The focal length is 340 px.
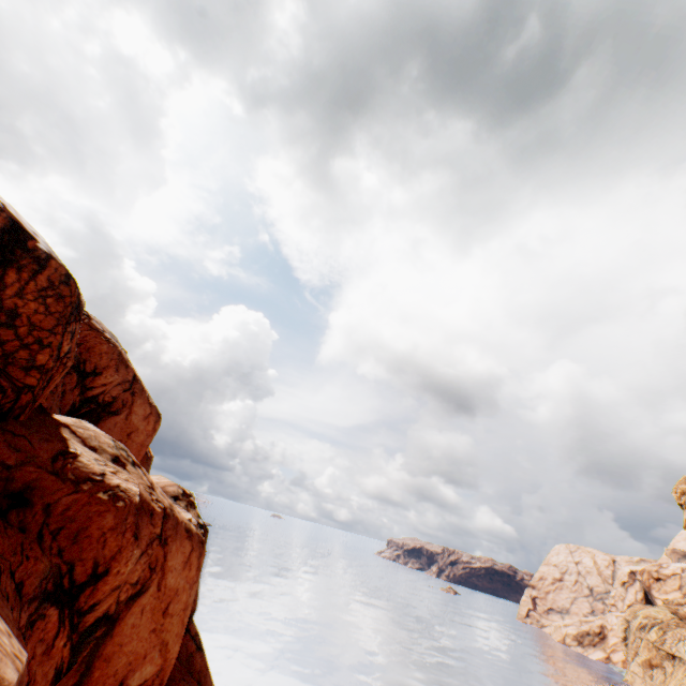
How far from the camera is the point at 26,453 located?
11.4 m

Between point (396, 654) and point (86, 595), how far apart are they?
199 feet

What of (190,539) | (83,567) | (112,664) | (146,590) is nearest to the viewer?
(83,567)

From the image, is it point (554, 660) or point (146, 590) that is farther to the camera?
point (554, 660)

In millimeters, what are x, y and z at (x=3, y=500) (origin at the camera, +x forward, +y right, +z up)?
(10289, -10177, -4710)

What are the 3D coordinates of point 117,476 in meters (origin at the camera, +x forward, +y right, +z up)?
(14.10, -9.28, -5.49)

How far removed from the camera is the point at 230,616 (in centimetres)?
5119

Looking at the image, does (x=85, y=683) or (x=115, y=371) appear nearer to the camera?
(x=85, y=683)

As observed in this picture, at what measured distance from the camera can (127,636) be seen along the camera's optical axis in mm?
15211

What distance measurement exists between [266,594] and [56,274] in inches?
2991

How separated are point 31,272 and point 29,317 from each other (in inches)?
61.9

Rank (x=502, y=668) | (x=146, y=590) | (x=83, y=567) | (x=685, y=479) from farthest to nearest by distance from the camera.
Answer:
(x=502, y=668) > (x=685, y=479) > (x=146, y=590) > (x=83, y=567)

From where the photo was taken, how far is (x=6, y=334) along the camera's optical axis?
11445 mm

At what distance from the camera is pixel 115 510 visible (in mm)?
12352

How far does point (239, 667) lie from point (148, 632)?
3003cm

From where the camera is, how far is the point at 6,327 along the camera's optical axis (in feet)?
37.4

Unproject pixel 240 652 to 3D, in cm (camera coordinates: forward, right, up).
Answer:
(4088, -1220, -3685)

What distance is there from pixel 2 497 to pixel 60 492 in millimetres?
1442

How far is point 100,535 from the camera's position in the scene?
11.8 metres

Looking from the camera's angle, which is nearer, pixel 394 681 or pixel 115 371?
pixel 115 371

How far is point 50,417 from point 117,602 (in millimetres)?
8062

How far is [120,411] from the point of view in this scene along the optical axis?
28344 mm

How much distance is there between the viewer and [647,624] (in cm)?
7794
